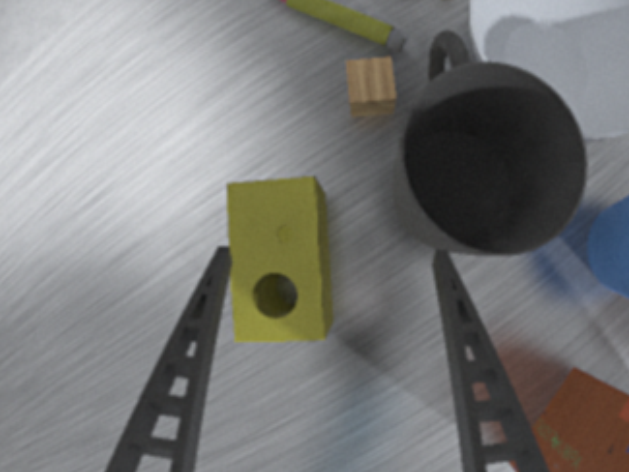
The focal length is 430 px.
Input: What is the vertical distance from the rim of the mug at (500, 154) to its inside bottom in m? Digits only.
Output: 0.094
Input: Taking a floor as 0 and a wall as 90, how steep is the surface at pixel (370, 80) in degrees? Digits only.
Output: 0
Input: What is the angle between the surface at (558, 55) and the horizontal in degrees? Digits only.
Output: 0
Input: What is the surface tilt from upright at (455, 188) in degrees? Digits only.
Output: 90
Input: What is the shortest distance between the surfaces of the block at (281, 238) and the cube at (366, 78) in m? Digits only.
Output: 0.051
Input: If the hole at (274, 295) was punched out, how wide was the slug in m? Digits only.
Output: 0.022
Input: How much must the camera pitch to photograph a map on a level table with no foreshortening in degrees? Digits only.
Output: 7
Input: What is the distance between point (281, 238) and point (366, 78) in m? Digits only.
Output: 0.107
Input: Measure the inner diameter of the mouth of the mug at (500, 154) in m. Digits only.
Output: 0.079
